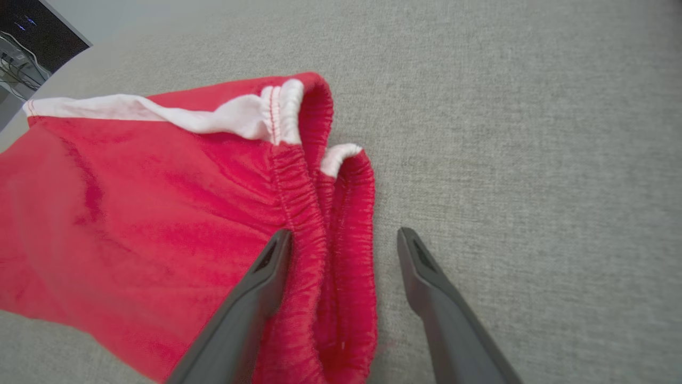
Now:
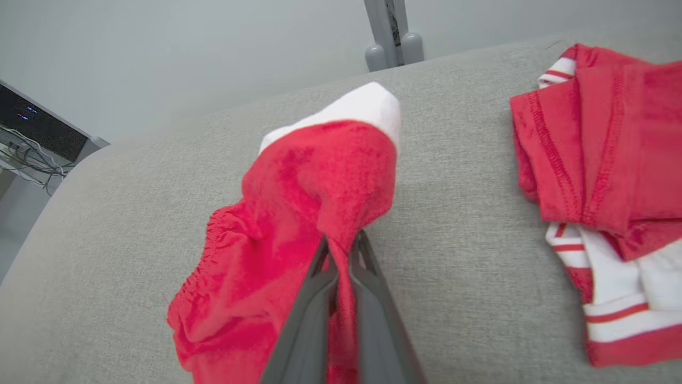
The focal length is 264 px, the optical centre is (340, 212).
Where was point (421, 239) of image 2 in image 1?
[576, 86]
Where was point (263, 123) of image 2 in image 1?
out of view
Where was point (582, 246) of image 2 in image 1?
out of view
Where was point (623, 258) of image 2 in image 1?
out of view
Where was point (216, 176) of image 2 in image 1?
[257, 37]
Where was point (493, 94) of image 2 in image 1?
out of view
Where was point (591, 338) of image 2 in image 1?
out of view
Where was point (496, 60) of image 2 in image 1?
out of view
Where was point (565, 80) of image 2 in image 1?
out of view
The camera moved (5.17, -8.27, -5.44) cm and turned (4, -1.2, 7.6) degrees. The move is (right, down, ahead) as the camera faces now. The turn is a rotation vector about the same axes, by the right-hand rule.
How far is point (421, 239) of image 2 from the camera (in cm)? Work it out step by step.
Same point in image 1: (576, 86)
Lens distortion: too large to triangulate
Estimated depth ≈ 17.5 cm
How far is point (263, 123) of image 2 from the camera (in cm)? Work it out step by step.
Same point in image 1: out of view, so can't triangulate
Estimated depth ≈ 31.1 cm
